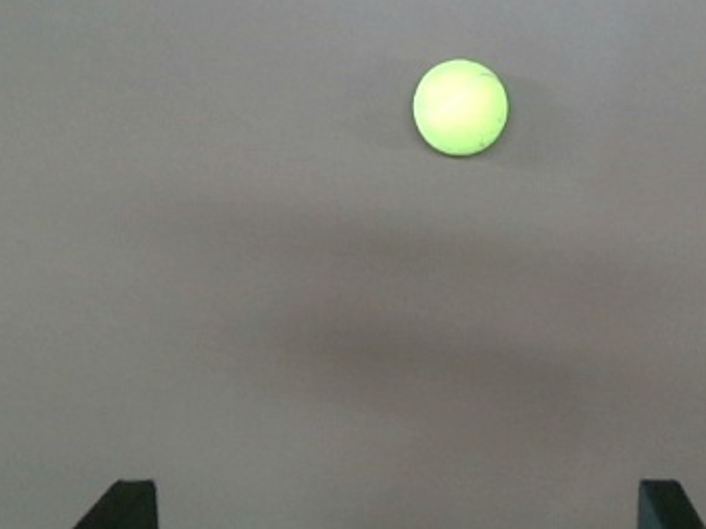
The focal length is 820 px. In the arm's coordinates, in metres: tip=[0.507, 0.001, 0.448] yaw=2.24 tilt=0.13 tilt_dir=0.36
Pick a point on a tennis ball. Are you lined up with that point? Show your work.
Tennis ball: at (461, 97)
Spot straight below the gripper: (459, 151)
Gap right in the image ≈ 0.003 m
Gap up in the image ≈ 0.039 m
Image right, in the arm's axes = (cos(yaw), sin(yaw)) = (cos(2.24), sin(2.24)) = (-0.620, 0.784)
Image up, in the arm's axes = (-sin(yaw), cos(yaw)) = (-0.784, -0.620)
Move = gap right × image right + gap up × image up = 0.003 × (-0.620, 0.784) + 0.039 × (-0.784, -0.620) = (-0.032, -0.022) m
Target = tip + move = (0.507, 0.001) + (-0.032, -0.022) = (0.475, -0.021) m
Distance to move = √((-0.032)² + (-0.022)²) = 0.039 m
Lined up (within 0.02 m)? 0.039 ≥ 0.02, so no
